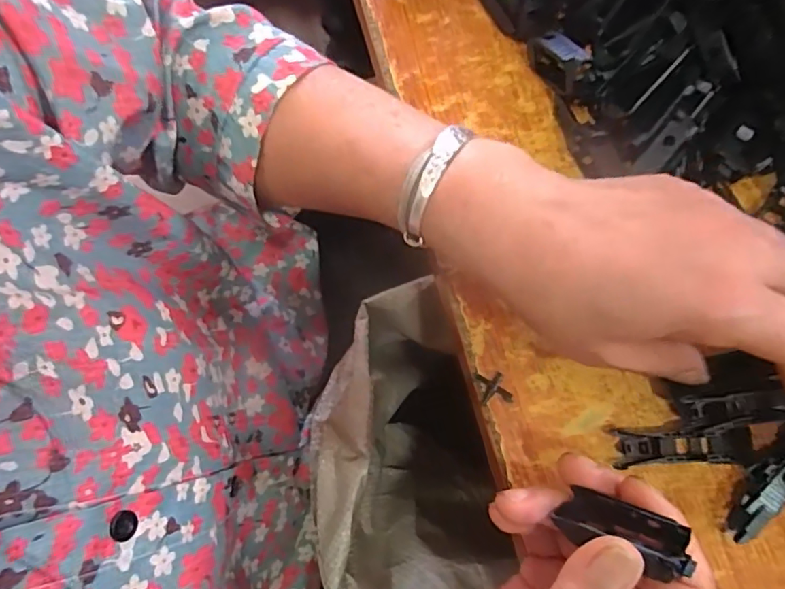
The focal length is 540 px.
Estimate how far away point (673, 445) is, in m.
0.271
